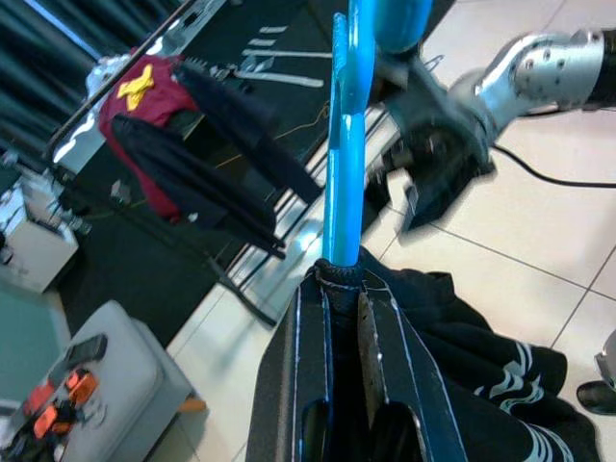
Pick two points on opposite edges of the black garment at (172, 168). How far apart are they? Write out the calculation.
True span ~ 59.8 cm
Opposite edges: (113, 122), (276, 248)
Apparent span = sqrt((276 - 113)**2 + (248 - 122)**2) = 206 px
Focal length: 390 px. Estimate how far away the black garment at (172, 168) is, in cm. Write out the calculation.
Distance = focal length * true span / apparent span = 390 * 59.8 / 206 = 113.2 cm
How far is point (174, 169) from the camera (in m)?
1.043
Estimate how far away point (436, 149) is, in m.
0.309
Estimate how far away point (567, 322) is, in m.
0.989
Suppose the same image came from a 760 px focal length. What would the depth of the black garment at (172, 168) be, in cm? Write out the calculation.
Distance = focal length * true span / apparent span = 760 * 59.8 / 206 = 220.6 cm
